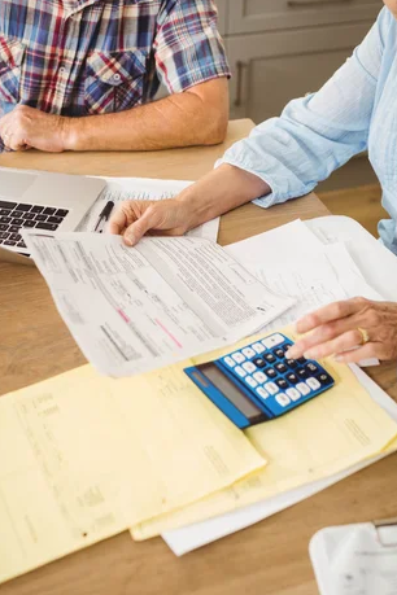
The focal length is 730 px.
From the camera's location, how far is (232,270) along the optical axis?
40.6 inches

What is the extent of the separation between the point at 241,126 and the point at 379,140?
37cm

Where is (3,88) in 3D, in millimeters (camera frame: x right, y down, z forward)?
(-427, -456, 1587)

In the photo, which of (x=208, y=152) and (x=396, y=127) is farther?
(x=208, y=152)

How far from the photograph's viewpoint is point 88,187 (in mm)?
1199

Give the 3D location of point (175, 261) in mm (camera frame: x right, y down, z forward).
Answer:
(-32, -51, 1022)

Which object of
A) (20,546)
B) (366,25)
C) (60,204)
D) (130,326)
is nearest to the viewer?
(20,546)

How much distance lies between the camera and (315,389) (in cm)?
82

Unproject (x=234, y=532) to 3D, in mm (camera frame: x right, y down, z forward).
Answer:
(34, 223, 700)

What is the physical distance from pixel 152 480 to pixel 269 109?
7.08 feet

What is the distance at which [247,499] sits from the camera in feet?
2.36

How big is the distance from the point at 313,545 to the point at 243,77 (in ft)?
6.93

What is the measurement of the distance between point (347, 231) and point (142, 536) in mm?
629

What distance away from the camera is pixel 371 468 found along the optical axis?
0.76 metres

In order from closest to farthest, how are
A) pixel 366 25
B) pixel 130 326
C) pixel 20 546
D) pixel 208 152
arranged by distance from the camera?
pixel 20 546 < pixel 130 326 < pixel 208 152 < pixel 366 25

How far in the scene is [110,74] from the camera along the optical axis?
158 centimetres

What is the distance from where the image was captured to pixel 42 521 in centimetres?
70

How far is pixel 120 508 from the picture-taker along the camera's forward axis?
2.31 ft

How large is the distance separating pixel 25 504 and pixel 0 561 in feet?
0.20

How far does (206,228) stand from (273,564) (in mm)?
594

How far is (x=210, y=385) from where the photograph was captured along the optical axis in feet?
2.70

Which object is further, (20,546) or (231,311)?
(231,311)
